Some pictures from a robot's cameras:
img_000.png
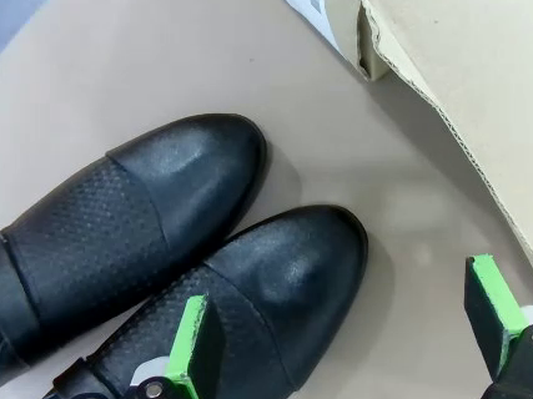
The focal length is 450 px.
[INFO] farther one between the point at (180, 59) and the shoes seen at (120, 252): The point at (180, 59).
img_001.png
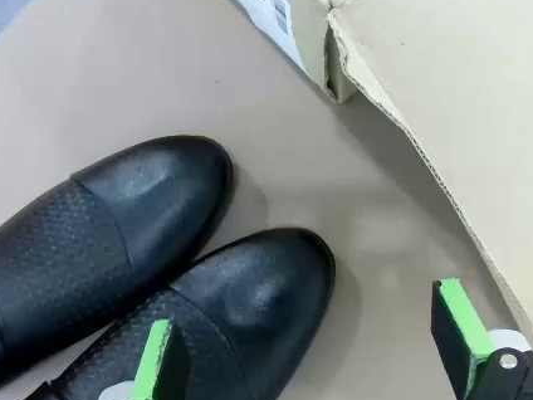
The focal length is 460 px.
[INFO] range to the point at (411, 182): 0.241 metres.
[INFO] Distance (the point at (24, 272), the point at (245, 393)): 0.126 metres.
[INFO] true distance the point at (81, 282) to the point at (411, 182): 0.180 metres.
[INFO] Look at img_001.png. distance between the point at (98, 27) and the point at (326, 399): 0.276 metres.
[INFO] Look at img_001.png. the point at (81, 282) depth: 0.209 metres.
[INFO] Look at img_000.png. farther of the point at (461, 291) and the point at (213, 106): The point at (213, 106).
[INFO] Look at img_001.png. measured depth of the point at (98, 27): 0.280 metres.
